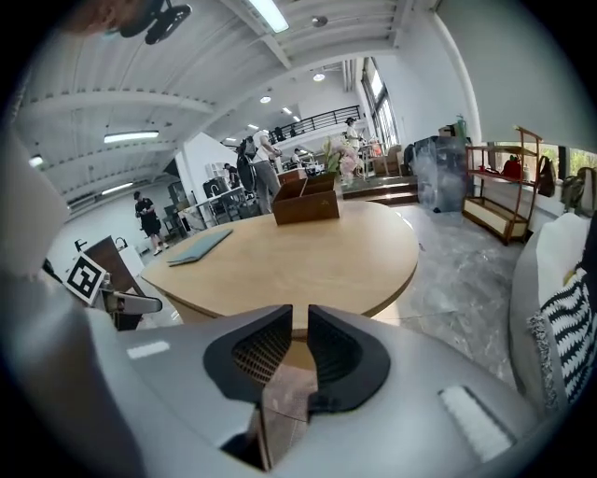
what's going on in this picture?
a black-fingered gripper points toward a light wood table holding a brown box and a flat bluish-green item, with a few people standing in the large white room behind it.

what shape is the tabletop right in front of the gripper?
it has a rounded, roughly oval shape.

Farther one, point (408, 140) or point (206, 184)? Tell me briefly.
In this photo, of point (408, 140) and point (206, 184), the more distant one is point (206, 184).

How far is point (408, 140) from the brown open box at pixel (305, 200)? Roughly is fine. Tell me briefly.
The distance from point (408, 140) to the brown open box at pixel (305, 200) is 323 cm.

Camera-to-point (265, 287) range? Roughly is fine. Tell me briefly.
The distance from the camera to point (265, 287) is 17 cm.

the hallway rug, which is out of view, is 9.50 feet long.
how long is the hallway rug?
the hallway rug is 9.50 feet long.

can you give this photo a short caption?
a gripper's view of a bright, busy workspace with a wooden table up front.

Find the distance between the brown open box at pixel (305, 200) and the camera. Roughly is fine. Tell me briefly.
Along the camera's viewing axis, the brown open box at pixel (305, 200) is 36 cm out.

